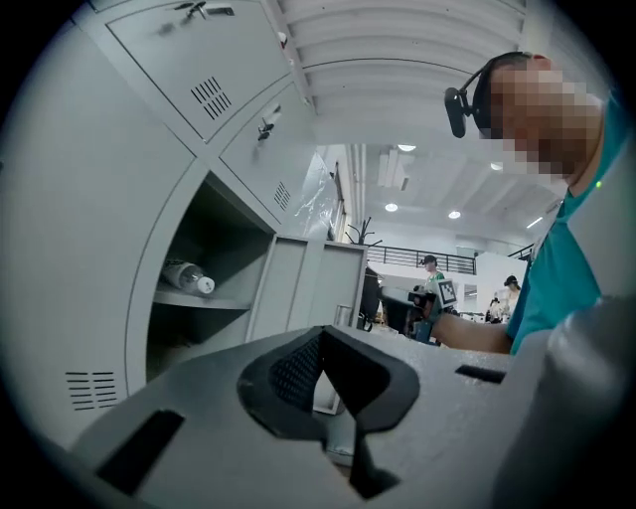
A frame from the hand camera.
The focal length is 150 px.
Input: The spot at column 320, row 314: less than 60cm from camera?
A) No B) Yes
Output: B
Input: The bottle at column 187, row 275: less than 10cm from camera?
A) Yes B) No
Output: B
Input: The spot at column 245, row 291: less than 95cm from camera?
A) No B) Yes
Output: B
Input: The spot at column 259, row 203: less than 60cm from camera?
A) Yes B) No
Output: A
